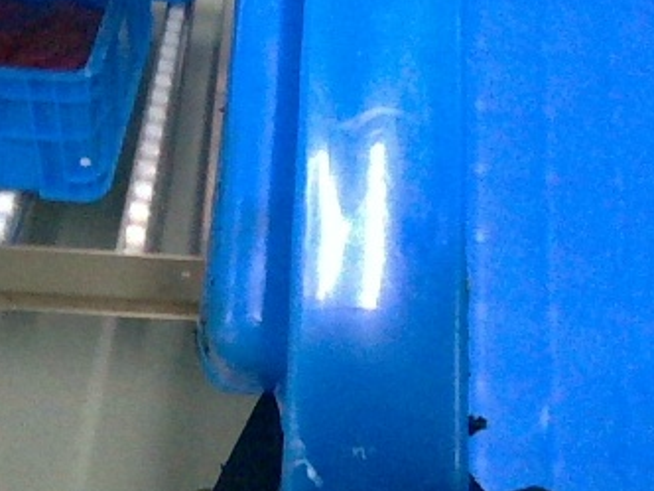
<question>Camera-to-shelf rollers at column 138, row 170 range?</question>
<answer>35.6 inches</answer>
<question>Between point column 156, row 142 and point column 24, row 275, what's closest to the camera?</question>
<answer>point column 24, row 275</answer>
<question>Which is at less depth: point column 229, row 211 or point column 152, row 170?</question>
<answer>point column 229, row 211</answer>
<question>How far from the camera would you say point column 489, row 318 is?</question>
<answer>9.0 inches</answer>
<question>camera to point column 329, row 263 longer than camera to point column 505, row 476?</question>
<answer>no</answer>
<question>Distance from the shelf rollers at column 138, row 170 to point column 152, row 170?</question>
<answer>0.6 inches</answer>
